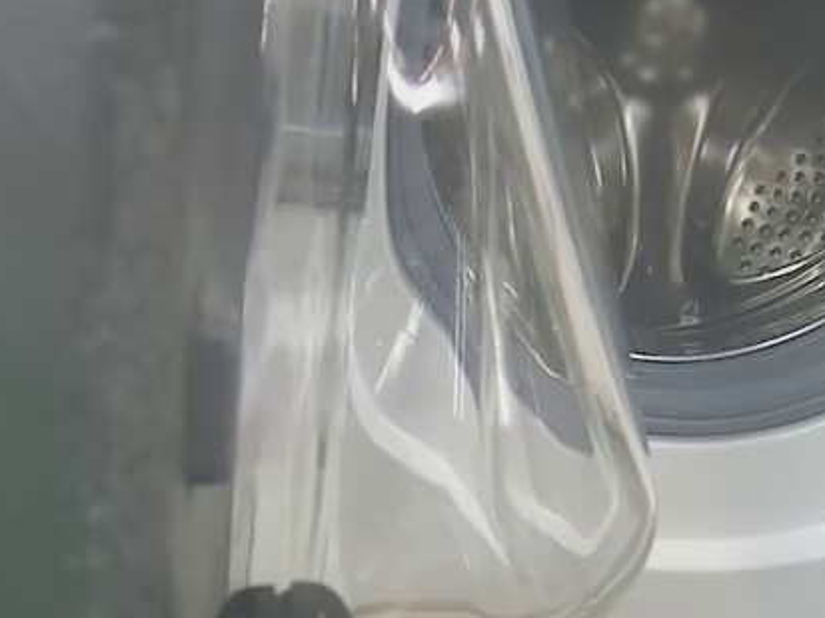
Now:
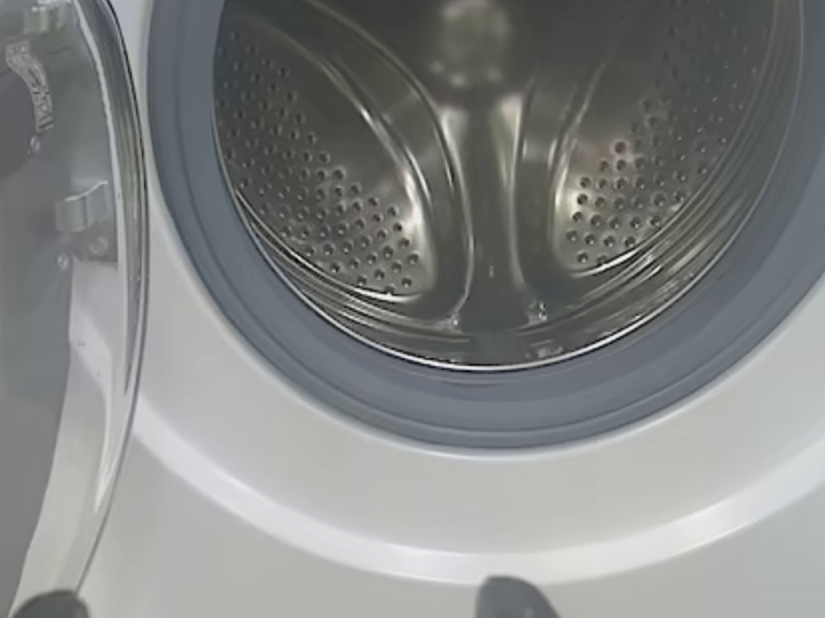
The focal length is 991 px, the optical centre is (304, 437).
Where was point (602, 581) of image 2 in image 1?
[723, 575]
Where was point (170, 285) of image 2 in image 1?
[353, 238]
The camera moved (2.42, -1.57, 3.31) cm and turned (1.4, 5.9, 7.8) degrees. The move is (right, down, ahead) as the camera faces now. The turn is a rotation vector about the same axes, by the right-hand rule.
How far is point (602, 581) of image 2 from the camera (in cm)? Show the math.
Same point in image 1: (723, 575)
Lens distortion: small
With the camera's turn undone = (723, 575) rotated by (-1.4, -5.9, -7.8) degrees = (624, 545)
Shift in y = 545 - 581 = -36 px
Pixels from centre = 545 - 437 = 108 px
Depth = (focal length * move down - pixels from centre * move ahead) / shift = (991 * (-1.57) - 108 * 3.31) / (-36) = (-1555.87 - 357.48) / (-36) = -1913.35 / (-36) = 53.1 cm
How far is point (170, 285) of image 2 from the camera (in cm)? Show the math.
Same point in image 1: (353, 238)
Lens distortion: small
With the camera's turn undone = (353, 238) rotated by (-1.4, -5.9, -7.8) degrees = (225, 265)
Shift in x = 225 - 170 = 55 px
Pixels from centre = 225 - 304 = -79 px
Depth = (focal length * move right - pixels from centre * move ahead) / shift = (991 * 2.42 - (-79) * 3.31) / 55 = (2398.22 - (-261.49)) / 55 = 2659.71 / 55 = 48.4 cm
